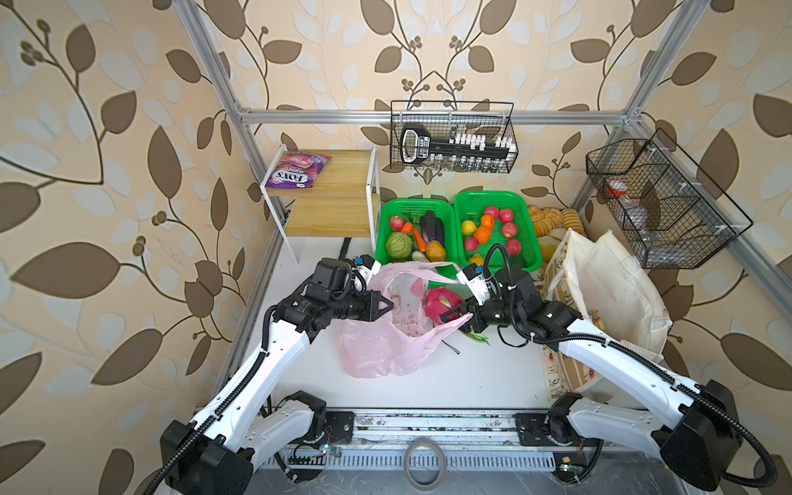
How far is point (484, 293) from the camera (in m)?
0.688
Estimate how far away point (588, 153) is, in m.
0.858
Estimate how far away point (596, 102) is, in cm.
91.2
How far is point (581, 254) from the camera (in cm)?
78.9
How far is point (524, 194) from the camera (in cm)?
118.8
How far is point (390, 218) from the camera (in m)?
1.132
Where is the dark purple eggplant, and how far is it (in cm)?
(431, 227), 109.5 cm
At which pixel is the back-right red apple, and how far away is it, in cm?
(506, 215), 115.3 cm
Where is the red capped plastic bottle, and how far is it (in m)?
(619, 188), 0.817 m
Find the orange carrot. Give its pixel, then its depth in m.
(407, 227), 1.139 m
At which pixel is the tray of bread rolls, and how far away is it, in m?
(550, 225), 1.124 m
